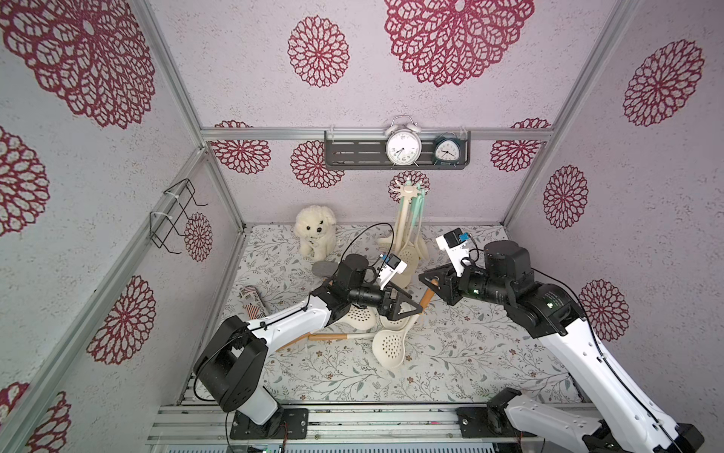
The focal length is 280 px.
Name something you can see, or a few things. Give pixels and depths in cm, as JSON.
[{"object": "aluminium base rail", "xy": [424, 424], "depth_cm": 77.1}, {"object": "white plush dog toy", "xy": [314, 228], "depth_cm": 98.1}]
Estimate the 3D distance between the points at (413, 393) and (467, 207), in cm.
79.9
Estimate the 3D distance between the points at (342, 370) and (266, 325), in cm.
43.8
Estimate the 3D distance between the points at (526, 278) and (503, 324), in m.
0.544
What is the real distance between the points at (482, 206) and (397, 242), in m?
0.538
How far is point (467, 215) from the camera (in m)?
1.255
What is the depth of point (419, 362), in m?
0.865
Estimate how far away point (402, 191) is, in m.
0.755
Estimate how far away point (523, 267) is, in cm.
46.7
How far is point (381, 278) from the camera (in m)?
0.712
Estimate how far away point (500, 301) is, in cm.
51.5
